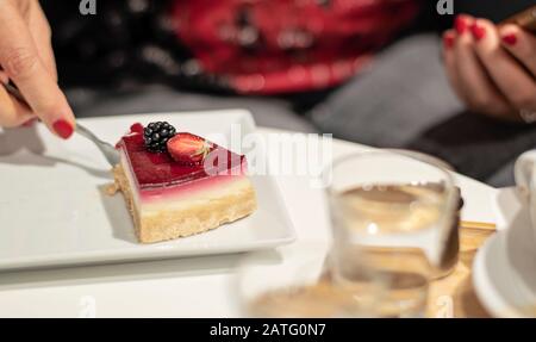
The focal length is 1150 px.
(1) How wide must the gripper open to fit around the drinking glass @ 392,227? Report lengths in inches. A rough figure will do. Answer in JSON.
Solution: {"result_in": 3}
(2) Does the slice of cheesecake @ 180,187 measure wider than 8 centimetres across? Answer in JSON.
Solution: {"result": false}
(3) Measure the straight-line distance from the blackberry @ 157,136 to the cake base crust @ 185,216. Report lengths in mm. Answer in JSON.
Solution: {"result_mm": 56}
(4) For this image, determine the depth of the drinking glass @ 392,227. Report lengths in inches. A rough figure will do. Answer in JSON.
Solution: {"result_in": 23}
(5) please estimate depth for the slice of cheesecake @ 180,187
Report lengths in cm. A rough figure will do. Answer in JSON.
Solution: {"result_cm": 68}
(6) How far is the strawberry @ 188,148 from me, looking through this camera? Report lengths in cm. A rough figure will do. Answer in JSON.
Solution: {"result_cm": 69}
